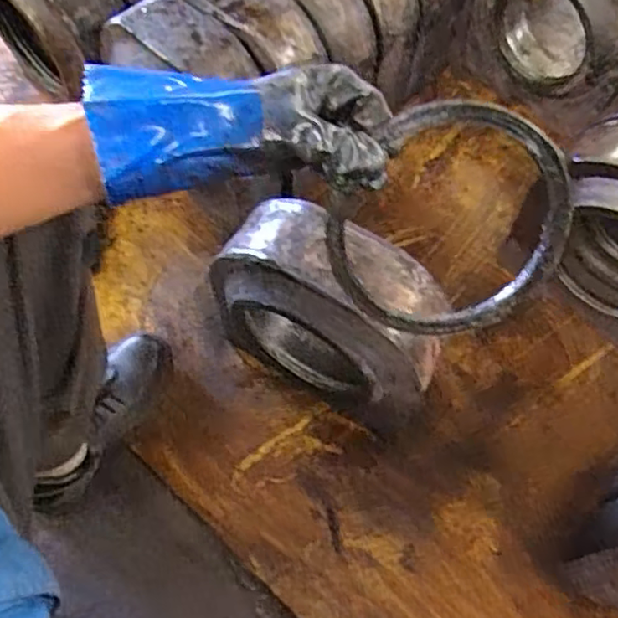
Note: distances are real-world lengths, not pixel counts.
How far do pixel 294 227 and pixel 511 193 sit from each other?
0.572 metres

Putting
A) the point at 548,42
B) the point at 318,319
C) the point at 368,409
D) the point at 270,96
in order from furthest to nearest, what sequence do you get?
the point at 548,42
the point at 368,409
the point at 318,319
the point at 270,96

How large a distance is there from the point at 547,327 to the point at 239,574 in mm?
571

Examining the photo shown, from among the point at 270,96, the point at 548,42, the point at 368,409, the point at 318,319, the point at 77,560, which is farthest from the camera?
the point at 548,42

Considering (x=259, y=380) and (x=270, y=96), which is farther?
(x=259, y=380)

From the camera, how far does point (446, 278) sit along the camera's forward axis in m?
1.016

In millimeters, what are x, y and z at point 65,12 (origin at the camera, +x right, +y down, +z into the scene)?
(-344, -418, 888)

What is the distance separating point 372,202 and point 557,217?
56.7cm

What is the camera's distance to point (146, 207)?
3.435 ft

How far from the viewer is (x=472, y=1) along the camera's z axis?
3.599ft

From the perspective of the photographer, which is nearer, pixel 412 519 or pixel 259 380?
pixel 412 519

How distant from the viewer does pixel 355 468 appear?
862 millimetres

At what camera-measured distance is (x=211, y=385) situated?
0.905 metres

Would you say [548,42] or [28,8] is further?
[548,42]

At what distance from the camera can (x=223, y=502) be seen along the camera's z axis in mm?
841

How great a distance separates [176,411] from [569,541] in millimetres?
549

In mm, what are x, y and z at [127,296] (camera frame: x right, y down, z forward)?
(-284, -19, 985)

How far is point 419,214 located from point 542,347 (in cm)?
29.7

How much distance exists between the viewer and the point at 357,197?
1.065 meters

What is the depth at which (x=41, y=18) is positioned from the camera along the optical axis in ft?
2.980

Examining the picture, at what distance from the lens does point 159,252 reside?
101.5 centimetres

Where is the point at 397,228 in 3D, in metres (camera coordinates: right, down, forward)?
(0.147, -0.135, 1.049)

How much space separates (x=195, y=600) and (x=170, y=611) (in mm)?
32
